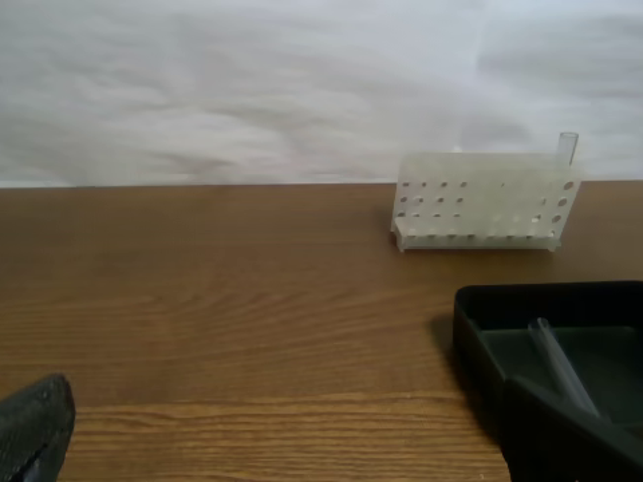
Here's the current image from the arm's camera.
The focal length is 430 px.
(1) What distance separates the white wall located at column 131, row 81 from the camera?
Solution: Around 54.1 cm.
(2) Could you figure out which of the point at column 473, row 414 and the point at column 336, row 327 is farther away?
Solution: The point at column 336, row 327.
(3) distance from the point at column 374, row 224 to the white wall located at column 131, row 81?
Solution: Around 36.2 cm.
(4) Give the 3D distance separating the point at column 18, row 182 and the point at column 102, row 238.
Solution: Around 23.0 cm.
(5) How far apart are the point at column 572, row 174 and the point at column 608, row 123 in real space, point to point?
Solution: Around 26.2 cm.
(6) The point at column 336, row 327 to the point at column 473, row 414, how far?
Solution: Around 12.3 cm.
(7) Distance of the point at column 608, row 123 from the lens?
Solution: Around 65.8 cm.
